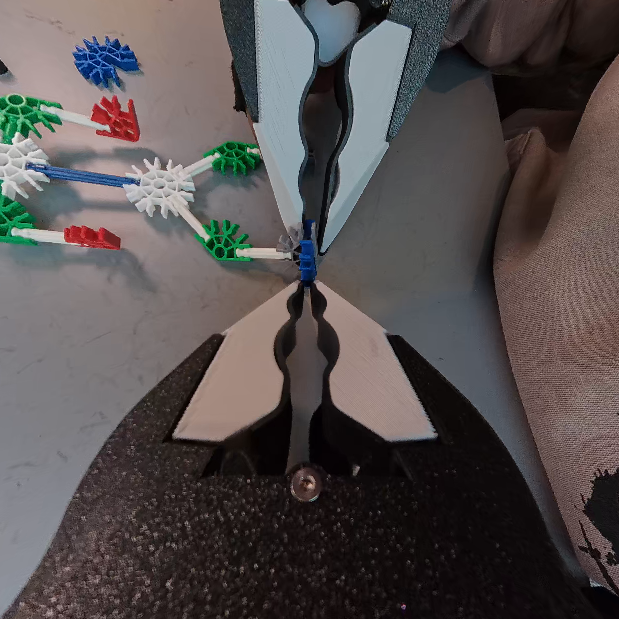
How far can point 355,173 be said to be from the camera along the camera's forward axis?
0.138 meters

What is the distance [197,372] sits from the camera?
81mm

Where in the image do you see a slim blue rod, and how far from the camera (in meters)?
(82, 175), 0.155 meters

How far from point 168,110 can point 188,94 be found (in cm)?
2.0

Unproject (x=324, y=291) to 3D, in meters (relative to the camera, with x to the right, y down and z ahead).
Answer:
(0.007, -0.008, 0.124)

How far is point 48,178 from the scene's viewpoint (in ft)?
0.514

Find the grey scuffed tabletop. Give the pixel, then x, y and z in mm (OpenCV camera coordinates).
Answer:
(93, 339), at (-116, 16, 147)

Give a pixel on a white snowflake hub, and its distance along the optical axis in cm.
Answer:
(159, 187), 16.8 cm

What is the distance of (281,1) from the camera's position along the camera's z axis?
0.109 meters

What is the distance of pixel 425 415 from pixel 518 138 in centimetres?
28.9

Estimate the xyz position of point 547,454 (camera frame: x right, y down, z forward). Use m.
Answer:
(0.132, 0.081, 0.148)

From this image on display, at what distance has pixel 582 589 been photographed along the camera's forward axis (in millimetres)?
147

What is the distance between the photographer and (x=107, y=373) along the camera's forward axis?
5.65 inches

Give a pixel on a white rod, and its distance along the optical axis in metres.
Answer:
(266, 253), 0.160 metres

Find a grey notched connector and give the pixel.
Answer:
(289, 242)

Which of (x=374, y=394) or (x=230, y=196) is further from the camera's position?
(x=230, y=196)

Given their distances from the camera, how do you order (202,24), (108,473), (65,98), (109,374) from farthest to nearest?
(202,24), (65,98), (109,374), (108,473)

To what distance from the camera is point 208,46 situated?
0.698 feet

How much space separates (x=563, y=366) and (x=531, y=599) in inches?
5.49

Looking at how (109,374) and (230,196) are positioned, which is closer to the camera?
(109,374)

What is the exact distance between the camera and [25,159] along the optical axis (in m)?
0.149

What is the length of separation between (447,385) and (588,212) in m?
0.141

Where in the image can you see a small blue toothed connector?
(307,258)
